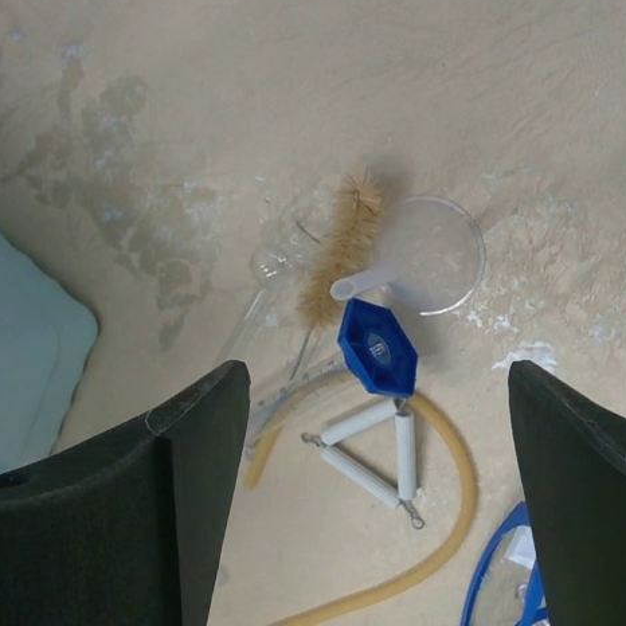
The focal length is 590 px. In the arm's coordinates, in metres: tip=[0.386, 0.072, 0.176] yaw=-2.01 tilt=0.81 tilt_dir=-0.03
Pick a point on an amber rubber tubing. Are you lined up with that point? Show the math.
Amber rubber tubing: at (418, 572)
Where the gripper would land if it went straight down: (504, 292)
Gap right in the picture ≈ -0.047 m
Gap up in the picture ≈ -0.173 m
Picture right, in the arm's axes = (cos(yaw), sin(yaw)) = (cos(-2.01), sin(-2.01)) = (-0.425, -0.905)
Picture up, in the arm's axes = (-sin(yaw), cos(yaw)) = (0.905, -0.425)
Move = gap right × picture right + gap up × picture up = -0.047 × (-0.425, -0.905) + (-0.173) × (0.905, -0.425) = (-0.137, 0.116) m
New position = tip + move = (0.386, 0.072) + (-0.137, 0.116) = (0.249, 0.188) m
Distance to move = √((-0.137)² + 0.116²) = 0.180 m
Lined up (within 0.02 m)? 0.180 ≥ 0.02, so no
